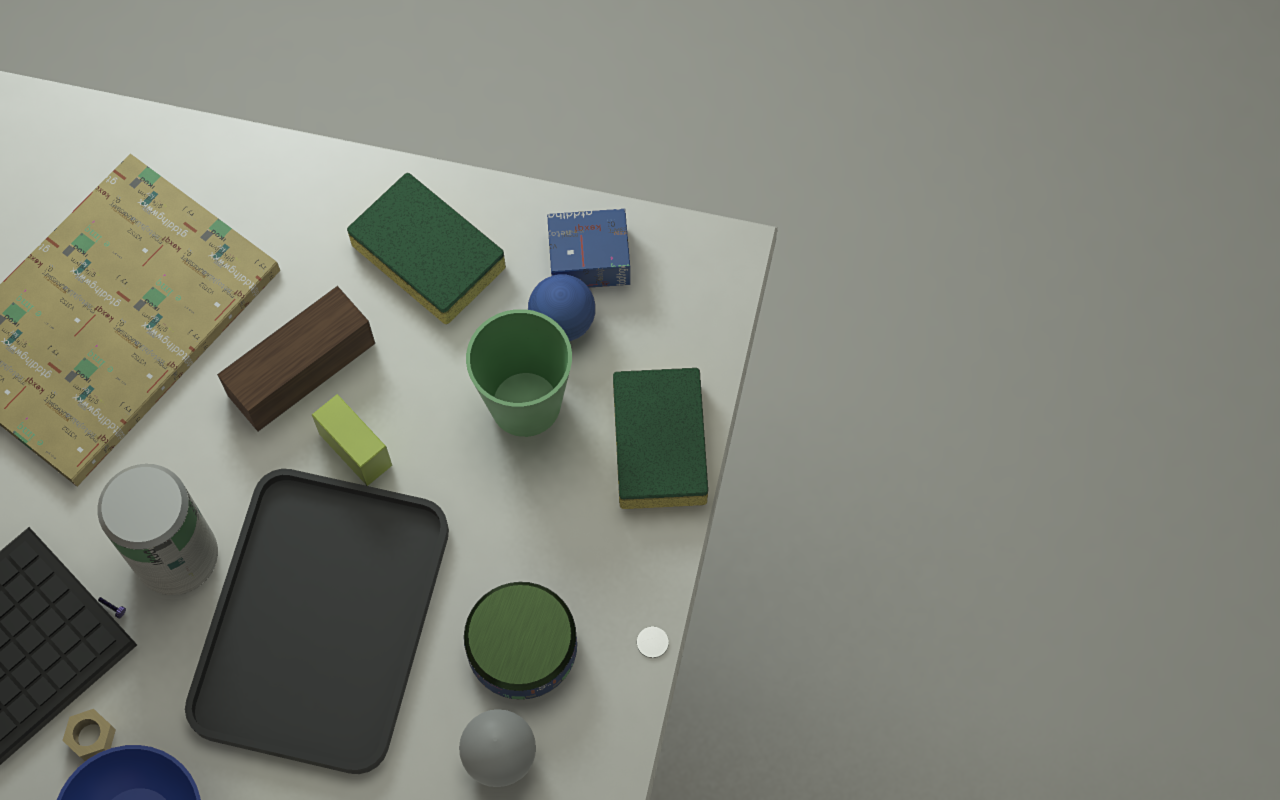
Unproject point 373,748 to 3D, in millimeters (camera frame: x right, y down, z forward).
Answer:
(-200, 262, 1542)

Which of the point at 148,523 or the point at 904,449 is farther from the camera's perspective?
the point at 904,449

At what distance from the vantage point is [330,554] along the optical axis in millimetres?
1600

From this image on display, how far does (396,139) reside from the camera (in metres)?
2.456

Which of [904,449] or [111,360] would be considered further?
[904,449]

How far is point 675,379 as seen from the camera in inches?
64.10

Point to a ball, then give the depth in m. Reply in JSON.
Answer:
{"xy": [565, 303], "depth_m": 1.627}

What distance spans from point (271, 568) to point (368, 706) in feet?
0.447

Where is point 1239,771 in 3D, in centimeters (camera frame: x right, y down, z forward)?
(63.3, 39.2, 216.4)

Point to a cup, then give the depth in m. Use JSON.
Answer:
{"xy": [520, 369], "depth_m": 1.652}

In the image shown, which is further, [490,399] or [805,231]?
[805,231]

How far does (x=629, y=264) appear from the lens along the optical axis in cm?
166.1

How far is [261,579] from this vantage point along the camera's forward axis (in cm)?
159.3

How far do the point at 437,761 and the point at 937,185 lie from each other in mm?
1151

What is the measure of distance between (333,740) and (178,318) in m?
0.373

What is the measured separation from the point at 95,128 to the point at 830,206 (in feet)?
3.159

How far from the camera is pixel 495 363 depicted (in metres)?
1.626

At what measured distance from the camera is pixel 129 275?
1.678 metres

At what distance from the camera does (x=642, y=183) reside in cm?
243.3
